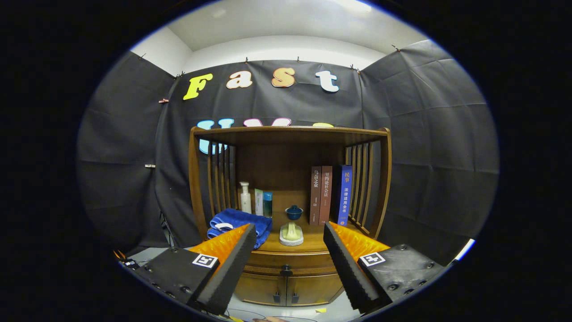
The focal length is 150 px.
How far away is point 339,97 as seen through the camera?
109.7 centimetres

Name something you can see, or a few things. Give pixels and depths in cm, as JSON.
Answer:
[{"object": "wooden cabinet", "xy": [288, 179], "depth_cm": 68.3}, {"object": "folded blue towel", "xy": [239, 221], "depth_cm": 42.5}, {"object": "blue lidded cup", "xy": [293, 212], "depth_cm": 56.5}, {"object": "dark knob", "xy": [286, 270], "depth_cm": 31.2}, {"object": "white bottle", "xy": [245, 197], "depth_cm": 57.2}, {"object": "countertop", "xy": [313, 243], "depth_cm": 38.6}]

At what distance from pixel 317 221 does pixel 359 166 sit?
0.293 metres

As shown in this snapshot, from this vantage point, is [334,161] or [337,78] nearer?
[334,161]

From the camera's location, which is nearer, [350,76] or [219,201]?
[219,201]

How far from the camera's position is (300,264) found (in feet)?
1.061

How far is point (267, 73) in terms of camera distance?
3.507 feet

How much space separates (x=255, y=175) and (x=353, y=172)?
0.450 meters

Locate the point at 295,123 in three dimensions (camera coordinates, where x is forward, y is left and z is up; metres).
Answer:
(1.063, -0.043, 0.379)

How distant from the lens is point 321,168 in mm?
520

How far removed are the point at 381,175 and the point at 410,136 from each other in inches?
26.71

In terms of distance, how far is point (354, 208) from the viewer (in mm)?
525

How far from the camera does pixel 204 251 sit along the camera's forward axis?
7.4cm

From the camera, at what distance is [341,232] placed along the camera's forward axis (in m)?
0.111

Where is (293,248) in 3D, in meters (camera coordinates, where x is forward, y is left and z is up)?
(0.361, -0.011, -0.272)

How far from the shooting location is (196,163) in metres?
0.353

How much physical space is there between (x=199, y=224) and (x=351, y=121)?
1262mm

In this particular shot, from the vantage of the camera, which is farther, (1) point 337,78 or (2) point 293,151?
(1) point 337,78
